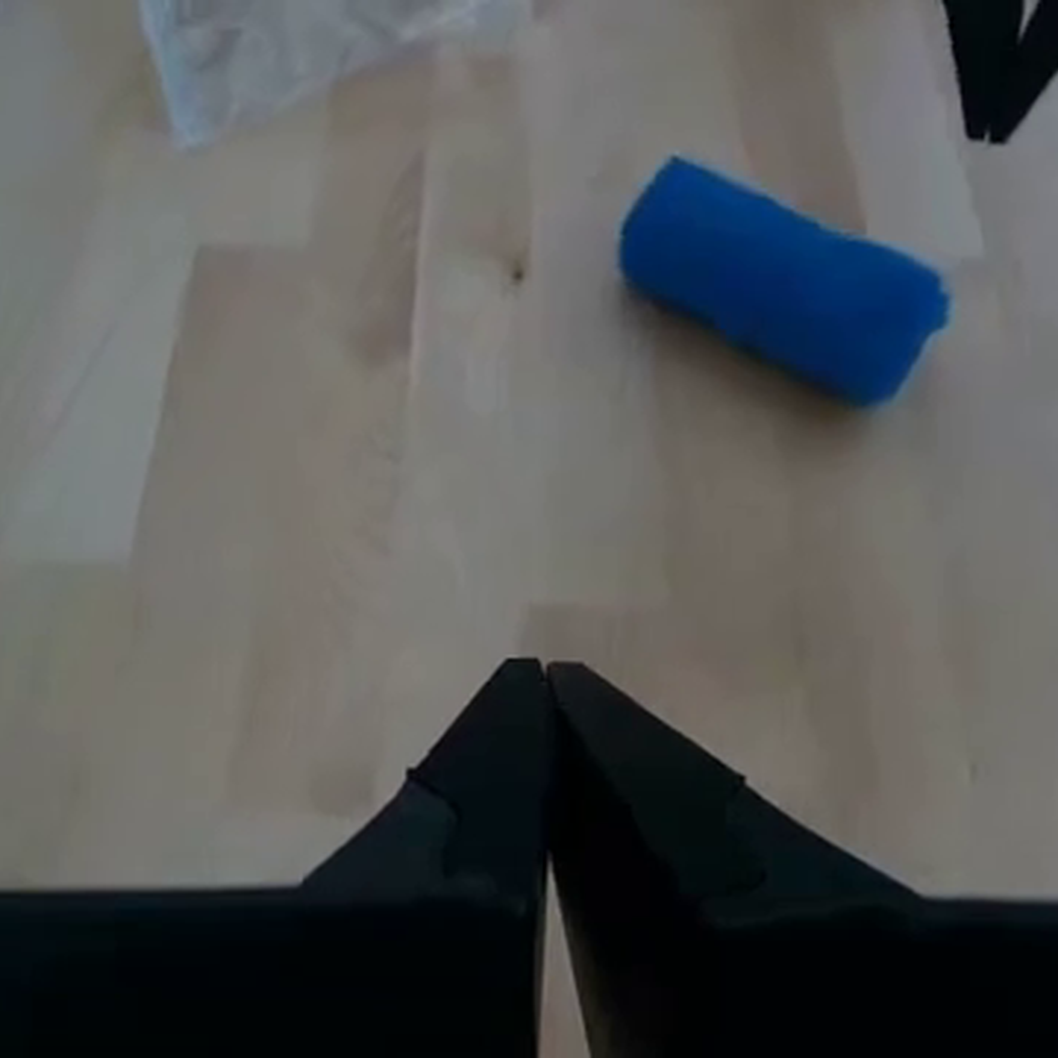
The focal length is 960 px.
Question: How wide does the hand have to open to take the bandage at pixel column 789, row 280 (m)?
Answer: 0.047

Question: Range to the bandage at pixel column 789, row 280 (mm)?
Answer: 313

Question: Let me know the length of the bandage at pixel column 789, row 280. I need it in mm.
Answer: 107

